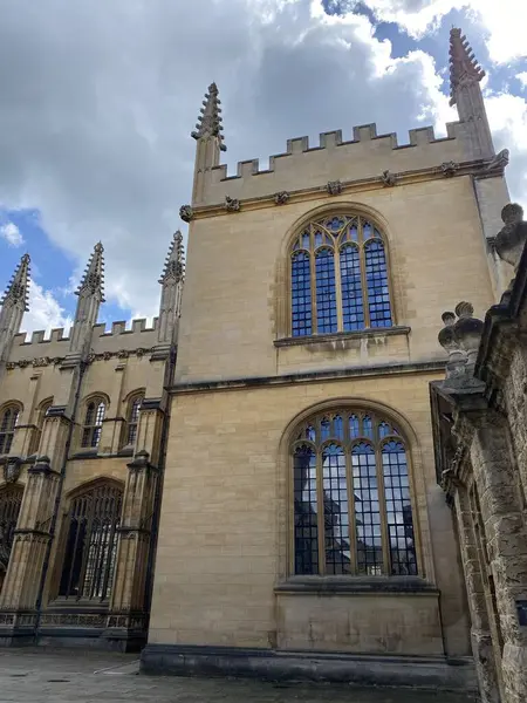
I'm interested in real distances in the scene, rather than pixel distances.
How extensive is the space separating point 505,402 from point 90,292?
23707 millimetres

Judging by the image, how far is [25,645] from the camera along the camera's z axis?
17766 mm

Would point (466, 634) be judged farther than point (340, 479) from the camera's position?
No

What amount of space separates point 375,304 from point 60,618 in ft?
50.3

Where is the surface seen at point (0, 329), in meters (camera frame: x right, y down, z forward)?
(-13.03, -1.07, 26.00)

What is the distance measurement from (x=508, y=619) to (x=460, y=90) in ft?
49.1

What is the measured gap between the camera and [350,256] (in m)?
14.1

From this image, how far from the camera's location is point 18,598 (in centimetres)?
1811

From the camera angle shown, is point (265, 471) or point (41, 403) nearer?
point (265, 471)

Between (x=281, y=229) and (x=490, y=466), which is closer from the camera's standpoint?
(x=490, y=466)

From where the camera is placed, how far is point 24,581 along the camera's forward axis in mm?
18328

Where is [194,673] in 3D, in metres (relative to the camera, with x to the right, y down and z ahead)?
(-1.33, 6.25, 10.20)

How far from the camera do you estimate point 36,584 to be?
1886 cm

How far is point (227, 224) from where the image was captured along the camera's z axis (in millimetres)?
15461

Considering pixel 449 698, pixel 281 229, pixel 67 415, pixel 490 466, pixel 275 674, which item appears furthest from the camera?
pixel 67 415

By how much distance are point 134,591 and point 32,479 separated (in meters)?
6.02

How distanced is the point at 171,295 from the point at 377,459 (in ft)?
50.0

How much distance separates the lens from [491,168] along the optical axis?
13.6 m

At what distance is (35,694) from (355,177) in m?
13.7

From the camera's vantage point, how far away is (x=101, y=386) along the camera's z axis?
23.2 m

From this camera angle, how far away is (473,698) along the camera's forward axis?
822cm

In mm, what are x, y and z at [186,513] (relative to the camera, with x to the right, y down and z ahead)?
(-1706, 3607, 11664)

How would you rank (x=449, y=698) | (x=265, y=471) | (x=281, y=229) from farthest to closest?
1. (x=281, y=229)
2. (x=265, y=471)
3. (x=449, y=698)
